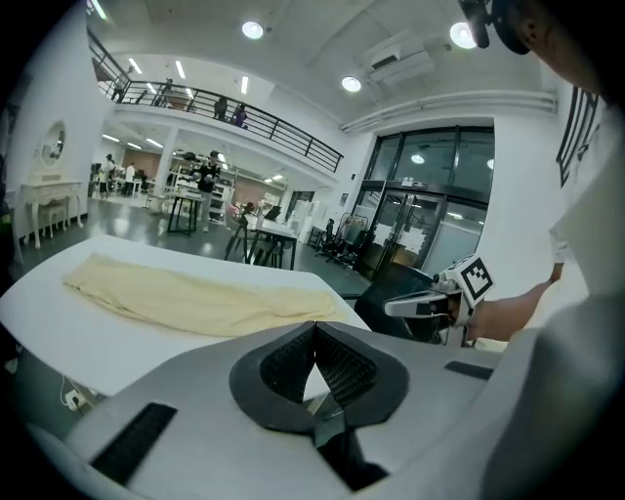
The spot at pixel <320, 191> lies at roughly 240 inches from the camera.
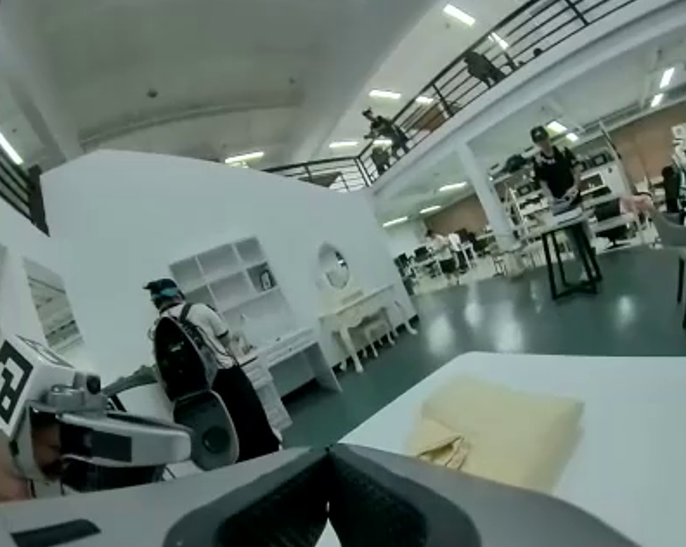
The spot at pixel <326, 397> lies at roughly 101 inches from the camera.
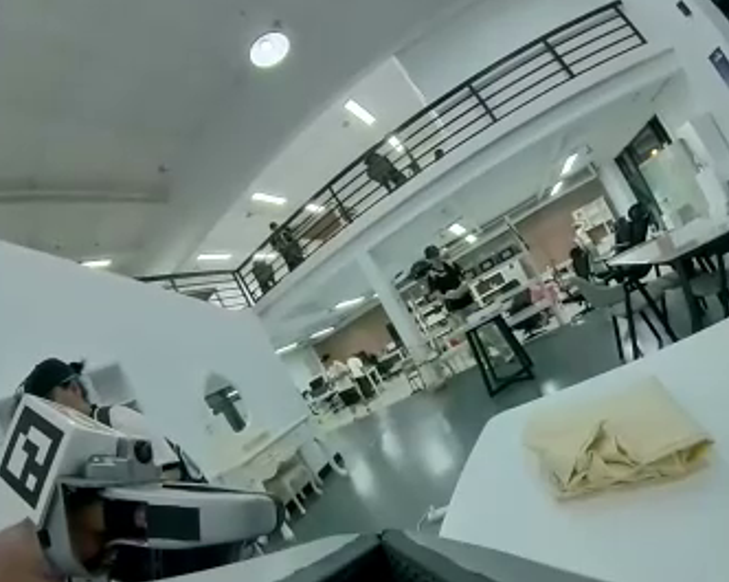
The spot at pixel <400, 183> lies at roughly 219 inches from the camera.
